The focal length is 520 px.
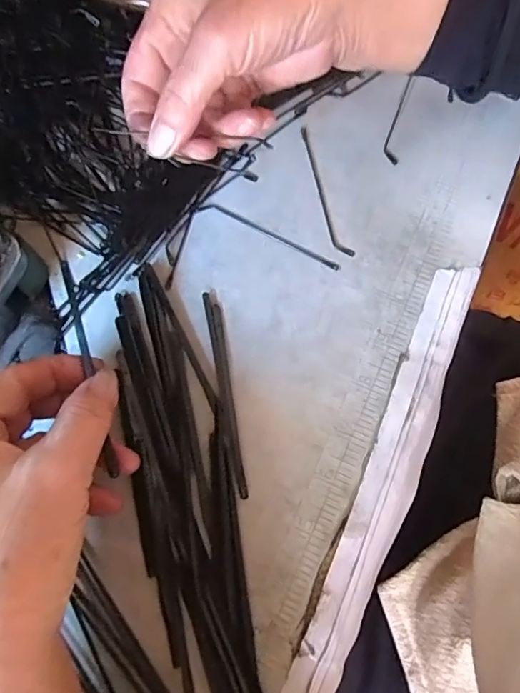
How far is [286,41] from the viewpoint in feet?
0.725

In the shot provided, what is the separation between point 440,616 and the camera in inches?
12.20

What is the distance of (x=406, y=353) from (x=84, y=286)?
0.177m

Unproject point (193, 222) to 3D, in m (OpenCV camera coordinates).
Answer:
(-0.038, -0.070, 0.291)

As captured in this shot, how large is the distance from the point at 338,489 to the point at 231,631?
0.257 ft

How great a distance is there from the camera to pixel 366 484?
0.796ft

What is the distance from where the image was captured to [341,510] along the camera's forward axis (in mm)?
243

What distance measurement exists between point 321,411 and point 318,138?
16.4cm

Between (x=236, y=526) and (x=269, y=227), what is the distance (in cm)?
16.0

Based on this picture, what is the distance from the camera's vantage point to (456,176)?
294 mm

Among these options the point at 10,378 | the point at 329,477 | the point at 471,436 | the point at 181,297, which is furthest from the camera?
the point at 471,436

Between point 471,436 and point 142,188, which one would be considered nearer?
point 142,188

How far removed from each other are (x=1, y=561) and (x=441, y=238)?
0.830 feet

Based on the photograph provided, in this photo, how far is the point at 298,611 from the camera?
0.230 metres

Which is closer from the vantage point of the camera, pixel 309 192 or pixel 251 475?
pixel 251 475

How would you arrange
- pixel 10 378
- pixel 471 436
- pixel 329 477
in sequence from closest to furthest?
1. pixel 10 378
2. pixel 329 477
3. pixel 471 436

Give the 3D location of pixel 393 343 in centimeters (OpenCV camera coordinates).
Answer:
(6.9, -0.1, 26.7)

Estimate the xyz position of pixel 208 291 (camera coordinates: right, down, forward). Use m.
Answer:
(-0.028, -0.030, 0.278)

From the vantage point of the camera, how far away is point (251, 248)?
0.286 m

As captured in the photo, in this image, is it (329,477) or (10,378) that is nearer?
(10,378)

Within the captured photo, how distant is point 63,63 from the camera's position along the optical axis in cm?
30.5

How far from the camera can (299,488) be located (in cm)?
24.7

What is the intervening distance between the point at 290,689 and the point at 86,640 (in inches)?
3.62
